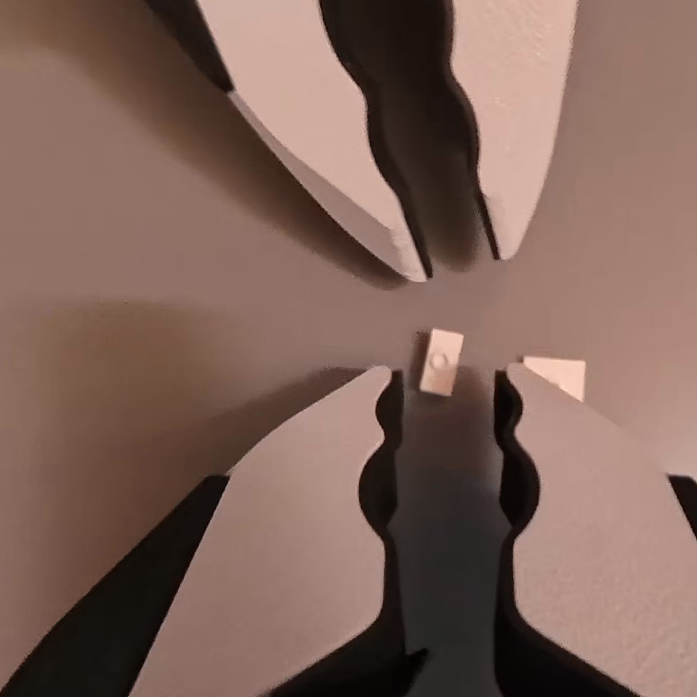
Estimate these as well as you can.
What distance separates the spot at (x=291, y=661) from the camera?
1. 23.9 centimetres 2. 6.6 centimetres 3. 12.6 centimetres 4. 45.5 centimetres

2. 6.6 centimetres

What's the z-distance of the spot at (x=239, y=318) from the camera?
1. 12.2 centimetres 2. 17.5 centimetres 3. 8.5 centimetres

2. 17.5 centimetres

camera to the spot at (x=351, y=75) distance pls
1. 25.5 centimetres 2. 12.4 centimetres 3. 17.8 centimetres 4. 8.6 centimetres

2. 12.4 centimetres

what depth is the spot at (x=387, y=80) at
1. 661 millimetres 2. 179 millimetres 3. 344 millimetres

2. 179 millimetres

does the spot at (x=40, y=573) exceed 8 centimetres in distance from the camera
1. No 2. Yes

2. Yes

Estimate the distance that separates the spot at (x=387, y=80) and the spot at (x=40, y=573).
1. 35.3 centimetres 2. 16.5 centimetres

2. 16.5 centimetres

